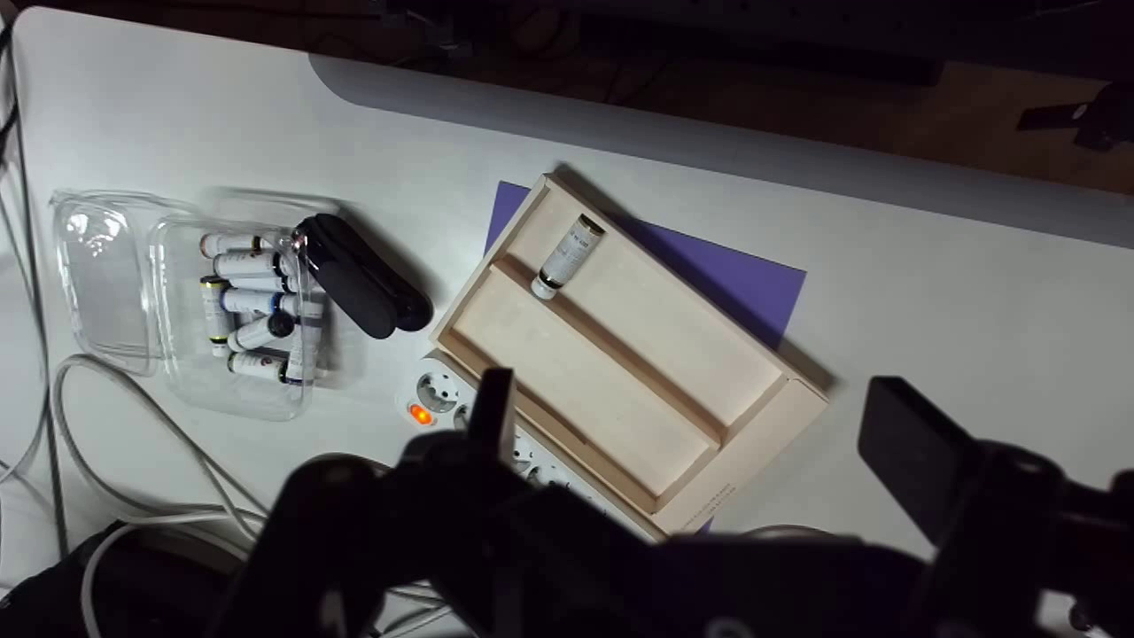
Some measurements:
Looking at the wooden tray, how wide is it? Answer: Approx. 7.1 inches
Could you tell me how long the wooden tray is in the real world? Answer: Approx. 11.2 inches
